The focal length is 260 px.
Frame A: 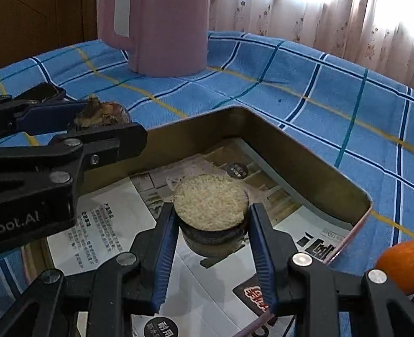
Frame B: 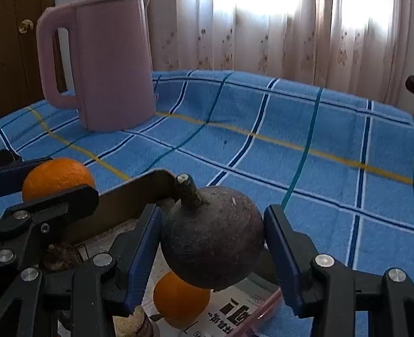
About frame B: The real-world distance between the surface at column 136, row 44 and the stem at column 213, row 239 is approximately 34.3 cm.
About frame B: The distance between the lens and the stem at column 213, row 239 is 9.7 cm.
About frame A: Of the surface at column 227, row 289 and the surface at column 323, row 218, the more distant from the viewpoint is the surface at column 323, row 218.
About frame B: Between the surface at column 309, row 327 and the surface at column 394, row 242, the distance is 12.2 cm.
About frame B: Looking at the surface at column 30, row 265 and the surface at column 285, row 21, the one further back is the surface at column 285, row 21.
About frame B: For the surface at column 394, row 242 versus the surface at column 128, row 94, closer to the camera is the surface at column 394, row 242.
